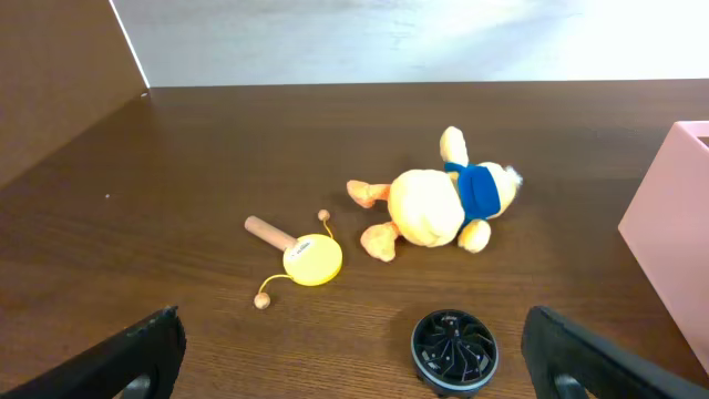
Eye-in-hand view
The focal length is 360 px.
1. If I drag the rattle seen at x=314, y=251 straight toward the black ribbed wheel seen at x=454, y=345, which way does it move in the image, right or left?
Right
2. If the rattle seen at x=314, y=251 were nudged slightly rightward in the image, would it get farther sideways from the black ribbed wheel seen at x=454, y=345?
No
